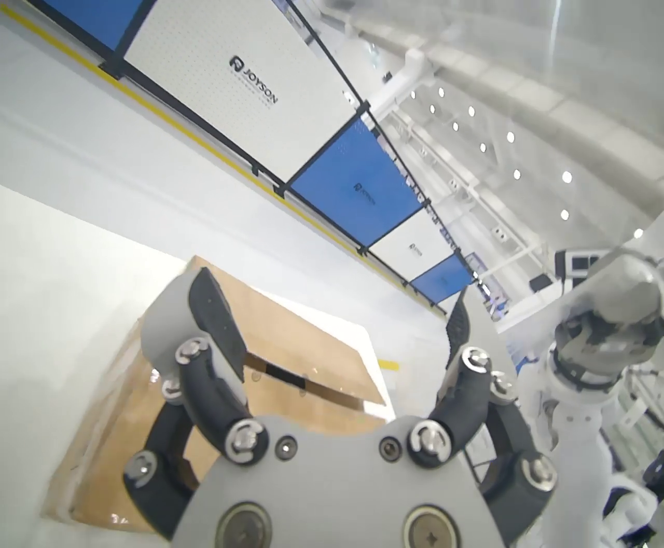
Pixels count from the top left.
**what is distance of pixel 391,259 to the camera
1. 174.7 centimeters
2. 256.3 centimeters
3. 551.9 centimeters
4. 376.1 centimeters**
4

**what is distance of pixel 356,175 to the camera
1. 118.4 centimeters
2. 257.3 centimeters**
2

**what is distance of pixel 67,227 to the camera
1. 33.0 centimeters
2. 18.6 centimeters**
1

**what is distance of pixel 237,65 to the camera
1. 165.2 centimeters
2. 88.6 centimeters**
1

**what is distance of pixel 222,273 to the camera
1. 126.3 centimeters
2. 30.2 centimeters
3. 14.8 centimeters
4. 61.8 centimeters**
2

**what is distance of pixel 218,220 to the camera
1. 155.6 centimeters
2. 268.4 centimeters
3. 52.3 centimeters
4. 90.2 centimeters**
1

